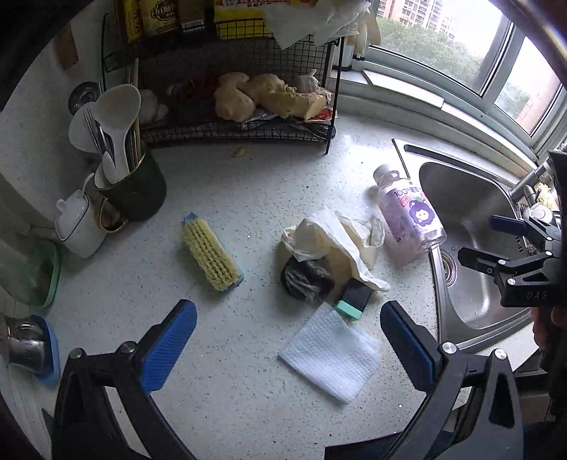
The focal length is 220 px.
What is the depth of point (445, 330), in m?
0.205
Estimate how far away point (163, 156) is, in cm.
32.2
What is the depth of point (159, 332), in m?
0.074
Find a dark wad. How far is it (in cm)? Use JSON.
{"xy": [307, 280], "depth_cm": 20.7}
